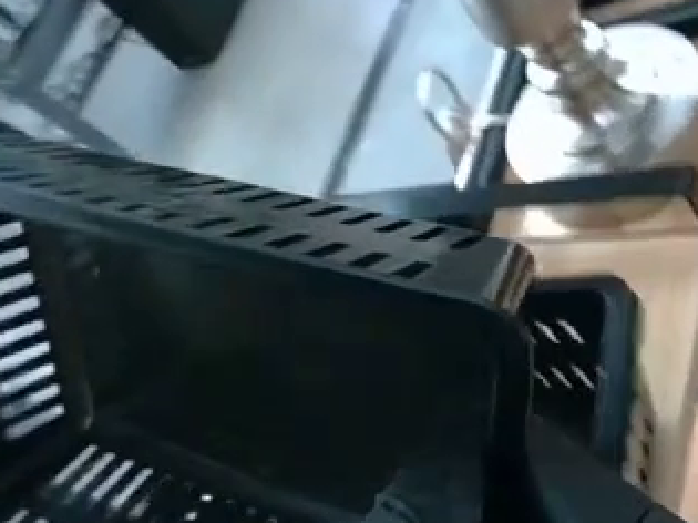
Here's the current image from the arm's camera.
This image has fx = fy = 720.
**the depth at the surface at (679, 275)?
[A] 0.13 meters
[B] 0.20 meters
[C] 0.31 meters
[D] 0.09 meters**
[B]

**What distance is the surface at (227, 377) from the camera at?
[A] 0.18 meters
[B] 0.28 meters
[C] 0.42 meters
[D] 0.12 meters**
[A]

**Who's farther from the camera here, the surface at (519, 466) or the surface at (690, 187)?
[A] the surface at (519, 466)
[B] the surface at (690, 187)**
[B]

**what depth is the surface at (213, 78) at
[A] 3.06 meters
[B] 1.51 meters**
[A]

